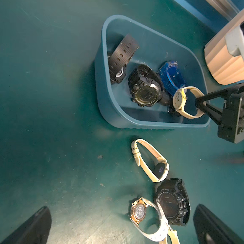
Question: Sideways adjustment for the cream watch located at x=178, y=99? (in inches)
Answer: Approximately 4.0 in to the right.

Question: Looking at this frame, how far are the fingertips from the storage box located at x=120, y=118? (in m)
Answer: Something like 0.111 m.

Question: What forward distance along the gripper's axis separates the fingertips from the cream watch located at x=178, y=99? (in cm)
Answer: 18.8 cm in the pointing direction.

